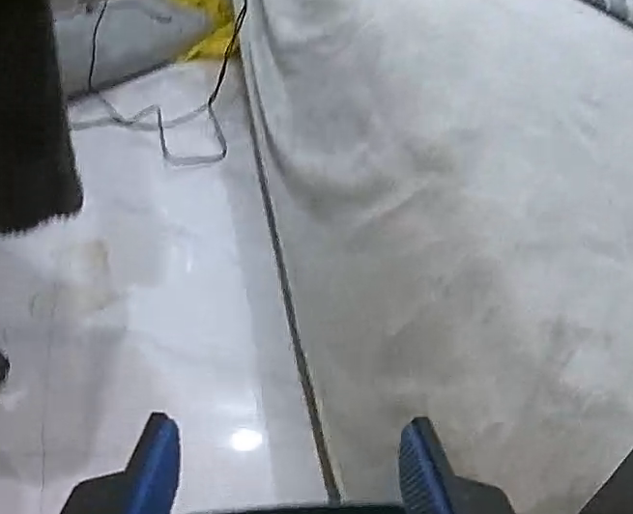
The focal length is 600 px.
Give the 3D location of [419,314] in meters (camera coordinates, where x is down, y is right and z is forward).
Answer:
(0.042, 0.077, 0.435)

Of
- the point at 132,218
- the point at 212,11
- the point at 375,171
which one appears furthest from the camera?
the point at 212,11

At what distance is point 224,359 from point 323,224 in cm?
24.1

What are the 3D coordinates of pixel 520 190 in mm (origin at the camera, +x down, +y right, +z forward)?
(-48, 148, 411)

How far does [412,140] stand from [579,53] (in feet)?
1.092

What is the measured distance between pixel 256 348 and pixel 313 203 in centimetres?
22.6

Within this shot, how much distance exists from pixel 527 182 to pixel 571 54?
343 mm

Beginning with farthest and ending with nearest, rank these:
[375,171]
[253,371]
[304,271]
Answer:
[253,371]
[304,271]
[375,171]

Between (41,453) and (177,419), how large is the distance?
0.171 meters

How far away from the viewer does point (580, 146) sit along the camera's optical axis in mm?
466

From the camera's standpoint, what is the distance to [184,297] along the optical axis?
2.707ft

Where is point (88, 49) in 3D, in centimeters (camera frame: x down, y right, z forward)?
(-43.5, -46.8, 111.6)

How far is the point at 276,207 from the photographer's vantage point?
2.742 ft

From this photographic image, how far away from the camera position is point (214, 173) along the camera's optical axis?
40.84 inches

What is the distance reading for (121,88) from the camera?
118.5cm

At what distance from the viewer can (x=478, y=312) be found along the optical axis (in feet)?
1.247

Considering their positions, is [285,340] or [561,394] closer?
[561,394]

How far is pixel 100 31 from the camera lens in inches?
45.25

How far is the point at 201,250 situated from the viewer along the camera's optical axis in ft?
2.941

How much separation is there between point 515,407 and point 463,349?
0.064 meters

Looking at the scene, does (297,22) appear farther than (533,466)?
Yes

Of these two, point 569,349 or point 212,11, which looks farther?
point 212,11

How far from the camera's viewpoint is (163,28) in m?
1.268
